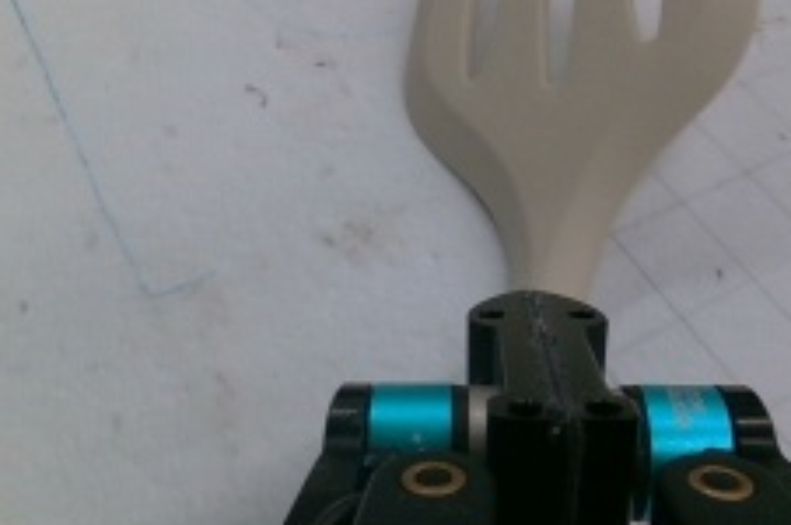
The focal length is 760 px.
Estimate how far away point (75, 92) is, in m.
0.18
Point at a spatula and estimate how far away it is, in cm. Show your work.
Location: (551, 141)
Edges: (407, 99), (708, 99)
Apparent size = 708 - 407 = 301 px
True size ≈ 6.7 cm
Distance = focal length * true size / apparent size = 760 * 6.7 / 301 = 16.9 cm
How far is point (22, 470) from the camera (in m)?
0.13
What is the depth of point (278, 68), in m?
0.19
